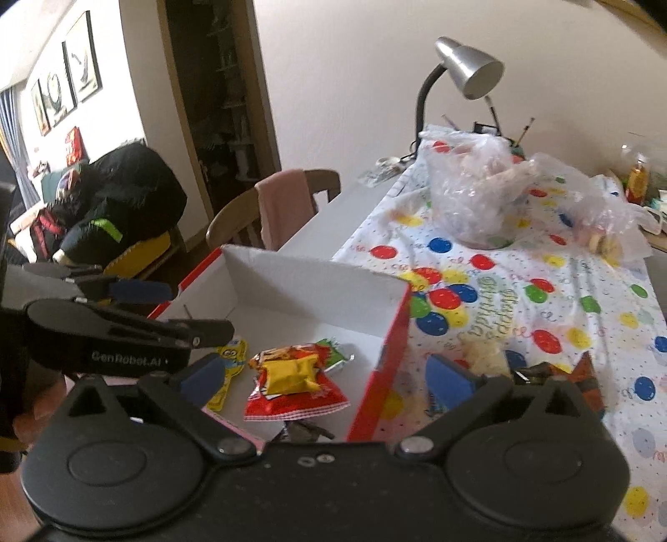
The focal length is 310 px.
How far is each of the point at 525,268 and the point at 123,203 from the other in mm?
1775

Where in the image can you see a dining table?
(618, 292)

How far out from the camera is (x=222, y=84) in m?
2.543

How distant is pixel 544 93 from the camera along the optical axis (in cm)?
63.1

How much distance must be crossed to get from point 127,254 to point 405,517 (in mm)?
1896

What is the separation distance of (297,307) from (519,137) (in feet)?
2.878

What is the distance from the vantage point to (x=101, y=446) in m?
0.046

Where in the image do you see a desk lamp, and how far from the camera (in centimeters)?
(462,75), 52.8 centimeters

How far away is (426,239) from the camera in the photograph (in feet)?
1.863

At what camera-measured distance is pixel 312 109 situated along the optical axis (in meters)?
1.035

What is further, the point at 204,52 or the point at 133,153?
the point at 204,52

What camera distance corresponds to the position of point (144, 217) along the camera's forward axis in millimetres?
1506

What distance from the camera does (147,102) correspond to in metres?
1.438

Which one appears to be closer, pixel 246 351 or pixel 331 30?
pixel 246 351

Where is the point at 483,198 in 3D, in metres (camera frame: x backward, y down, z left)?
(-0.465, -0.145, -0.263)

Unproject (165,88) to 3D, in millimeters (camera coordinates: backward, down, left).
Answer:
(-1503, -1258, 1044)

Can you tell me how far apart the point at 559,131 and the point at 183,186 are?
7.021 feet

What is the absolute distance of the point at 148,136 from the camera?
1.546 m

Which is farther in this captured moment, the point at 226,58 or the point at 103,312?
the point at 226,58
